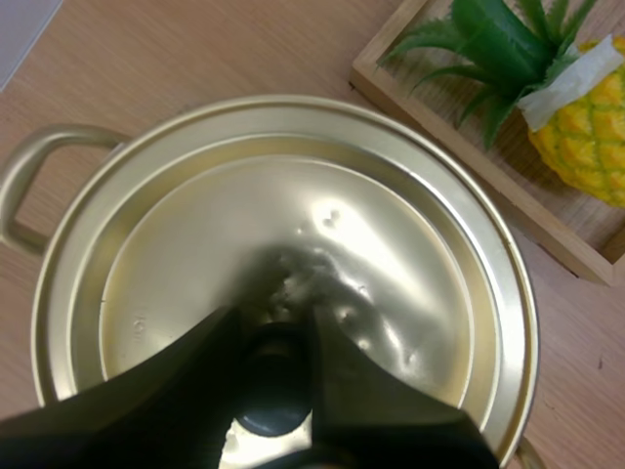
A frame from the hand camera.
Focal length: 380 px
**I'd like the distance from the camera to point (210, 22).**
19.8cm

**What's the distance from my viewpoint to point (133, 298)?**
14.0cm

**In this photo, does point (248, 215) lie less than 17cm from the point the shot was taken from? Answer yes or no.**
Yes

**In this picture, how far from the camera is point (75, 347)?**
13.6cm

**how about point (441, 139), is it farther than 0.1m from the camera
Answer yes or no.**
Yes

